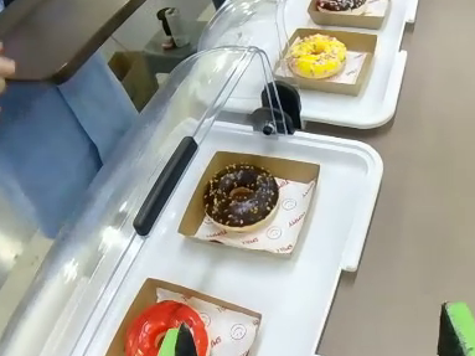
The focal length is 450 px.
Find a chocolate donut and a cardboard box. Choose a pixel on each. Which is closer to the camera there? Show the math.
Chocolate donut: pixel (241, 197), depth ≈ 53.4 cm
Cardboard box: pixel (370, 19), depth ≈ 73.3 cm
Depths: 53.4 < 73.3
Answer: chocolate donut
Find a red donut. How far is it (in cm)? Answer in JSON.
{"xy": [146, 331], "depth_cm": 43.7}
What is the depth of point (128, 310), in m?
0.469
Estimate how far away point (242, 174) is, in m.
0.555
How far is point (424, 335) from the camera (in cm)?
43.7
